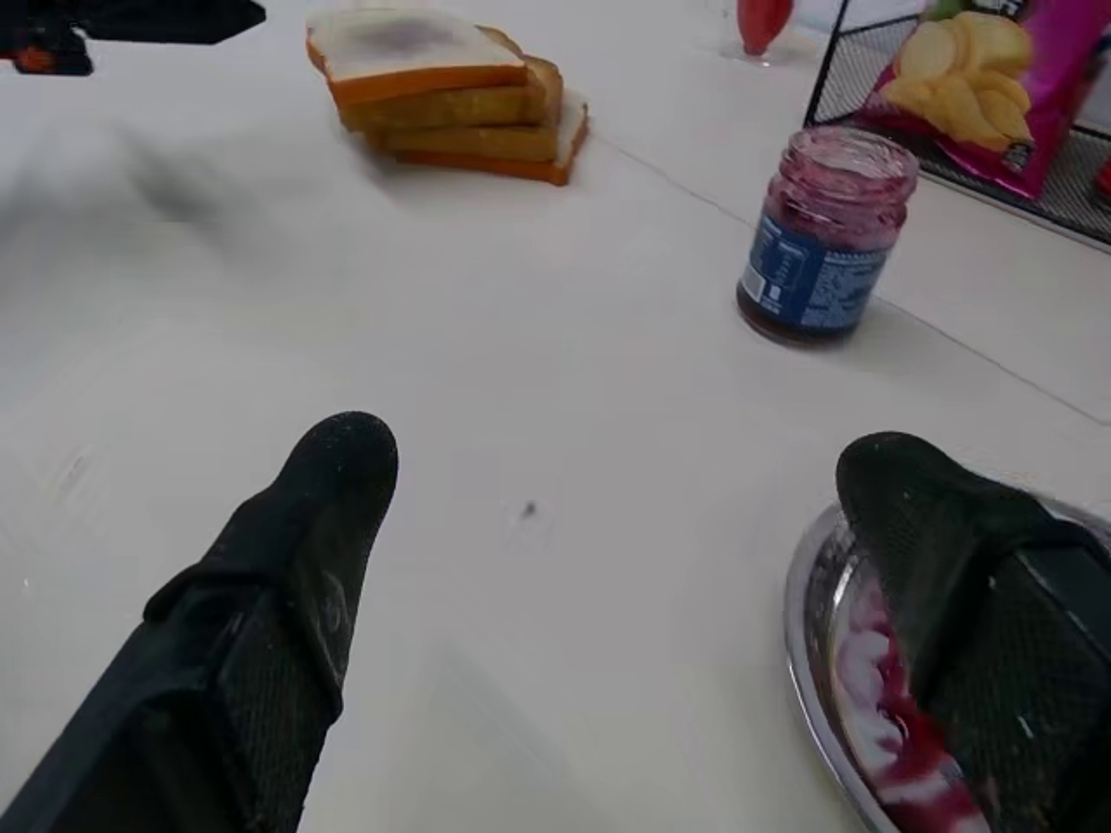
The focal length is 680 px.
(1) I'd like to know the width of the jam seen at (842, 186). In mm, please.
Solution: 53 millimetres
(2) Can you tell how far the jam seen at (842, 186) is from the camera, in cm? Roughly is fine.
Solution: 26 centimetres
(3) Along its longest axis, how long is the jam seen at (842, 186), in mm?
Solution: 91 millimetres
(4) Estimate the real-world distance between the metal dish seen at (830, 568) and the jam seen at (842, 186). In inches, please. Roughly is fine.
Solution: 6 inches
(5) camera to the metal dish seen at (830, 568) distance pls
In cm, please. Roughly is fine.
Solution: 20 centimetres
